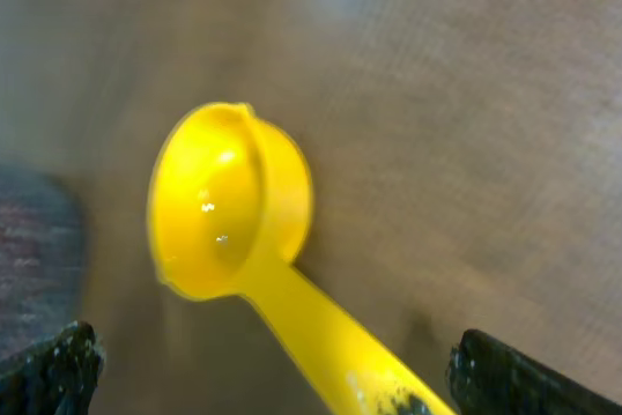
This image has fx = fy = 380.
Question: The yellow scoop at (230,186) within 150 mm of the fingers' ends?
Options: Yes | No
Answer: Yes

